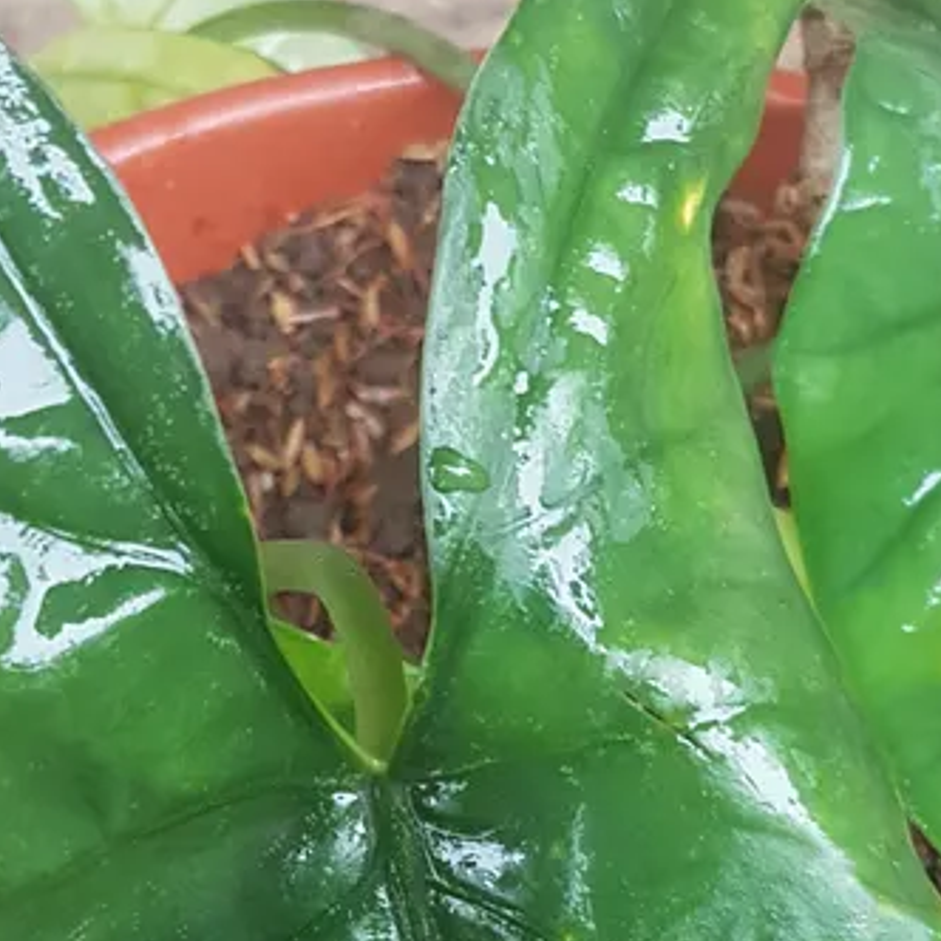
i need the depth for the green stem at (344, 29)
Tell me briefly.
Measured from the camera, the green stem at (344, 29) is 52 centimeters away.
